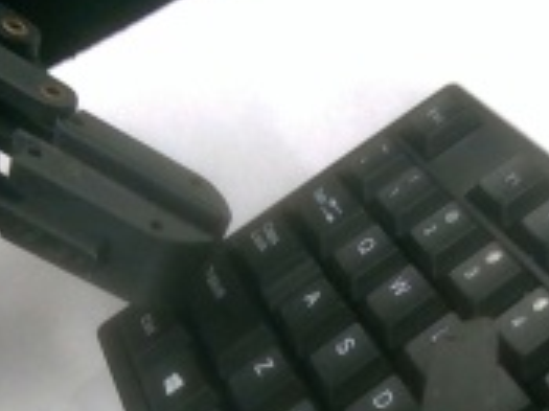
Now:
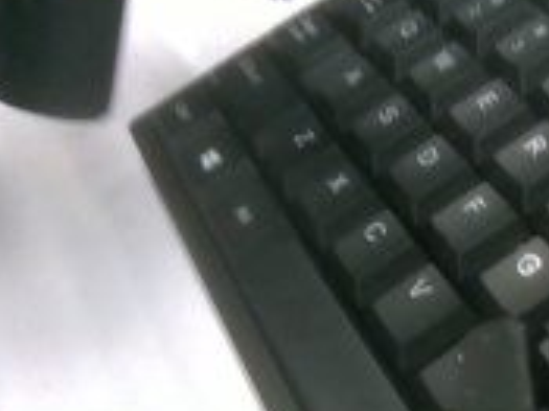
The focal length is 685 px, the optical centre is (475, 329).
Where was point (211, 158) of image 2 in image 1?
[174, 383]
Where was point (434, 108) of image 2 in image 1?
[389, 338]
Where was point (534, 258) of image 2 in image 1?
out of view
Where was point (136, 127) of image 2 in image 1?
[104, 333]
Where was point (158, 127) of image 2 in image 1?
[125, 338]
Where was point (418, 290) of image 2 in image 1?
out of view
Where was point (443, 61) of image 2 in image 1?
[398, 286]
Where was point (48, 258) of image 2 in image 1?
out of view
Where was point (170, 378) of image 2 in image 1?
out of view
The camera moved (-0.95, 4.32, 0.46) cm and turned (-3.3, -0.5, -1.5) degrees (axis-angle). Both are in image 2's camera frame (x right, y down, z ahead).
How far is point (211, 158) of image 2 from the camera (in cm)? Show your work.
Same point in image 1: (174, 383)
Lens distortion: small
Without the rotation = (174, 383) rotated by (3.3, 0.5, 1.5) degrees = (181, 336)
Disparity in y = 336 − 158 = 178 px
Pixels from centre = 336 − 329 = 7 px
Depth = (focal length × move down − pixels from centre × move ahead) / disparity = (685 × 4.32 − 7 × 0.46) / 178 = (2959.2 − 3.22) / 178 = 2955.98 / 178 = 16.6 cm
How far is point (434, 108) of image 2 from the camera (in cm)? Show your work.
Same point in image 1: (389, 338)
Lens distortion: small
Without the rotation = (389, 338) rotated by (3.3, 0.5, 1.5) degrees = (395, 296)
Disparity in y = 296 − 108 = 188 px
Pixels from centre = 296 − 329 = -33 px
Depth = (focal length × move down − pixels from centre × move ahead) / disparity = (685 × 4.32 − (-33) × 0.46) / 188 = (2959.2 − (-15.18)) / 188 = 2974.38 / 188 = 15.8 cm
